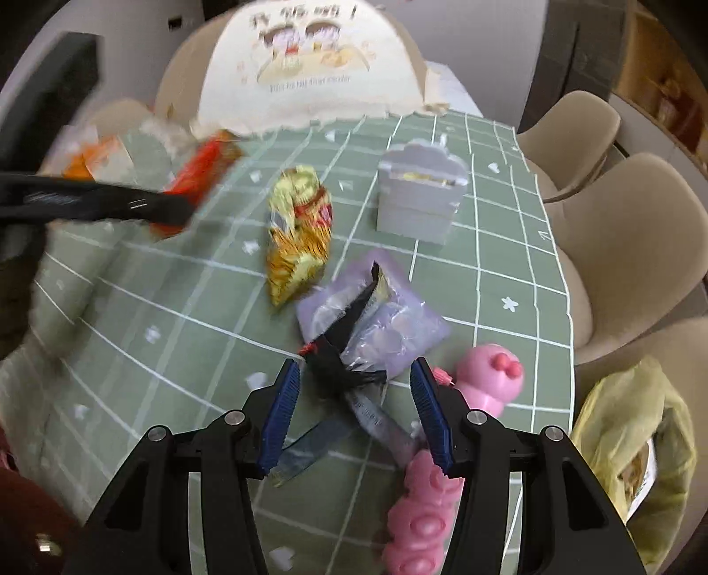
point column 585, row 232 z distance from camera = 55.1 centimeters.
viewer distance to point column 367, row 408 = 12.3 centimeters.
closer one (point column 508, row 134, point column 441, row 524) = Point column 441, row 524.
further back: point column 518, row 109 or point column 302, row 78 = Point column 518, row 109.
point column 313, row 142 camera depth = 29.0 centimeters.
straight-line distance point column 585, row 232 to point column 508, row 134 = 47.0 centimeters.
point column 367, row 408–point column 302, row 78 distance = 41.4 centimeters.
